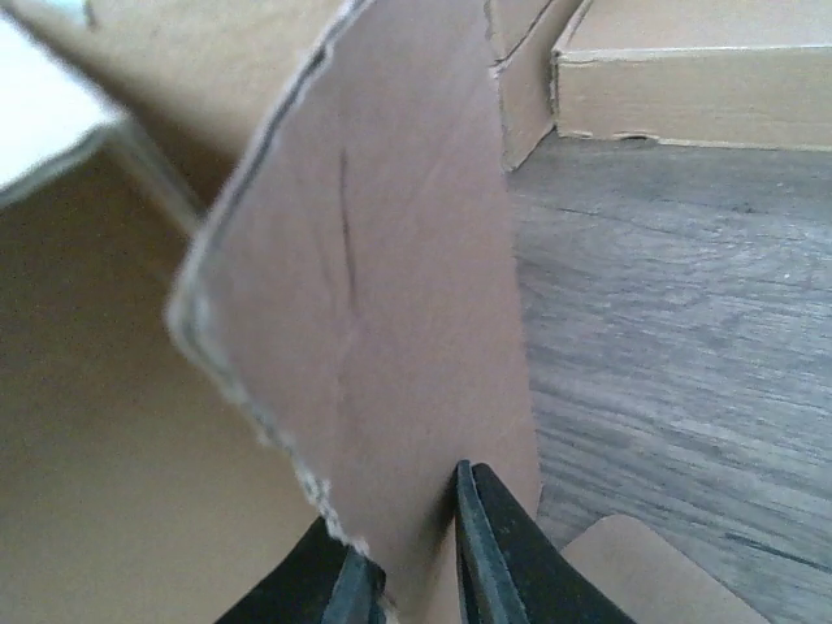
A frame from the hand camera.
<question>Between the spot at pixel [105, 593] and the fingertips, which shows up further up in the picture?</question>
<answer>the fingertips</answer>
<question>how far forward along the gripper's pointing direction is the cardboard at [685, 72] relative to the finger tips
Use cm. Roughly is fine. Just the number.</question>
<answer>21</answer>
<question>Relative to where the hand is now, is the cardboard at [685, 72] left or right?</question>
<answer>right</answer>
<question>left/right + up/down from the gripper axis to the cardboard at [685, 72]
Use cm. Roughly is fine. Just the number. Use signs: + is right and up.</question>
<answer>13, 7</answer>
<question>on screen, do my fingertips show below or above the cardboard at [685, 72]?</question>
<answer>below</answer>
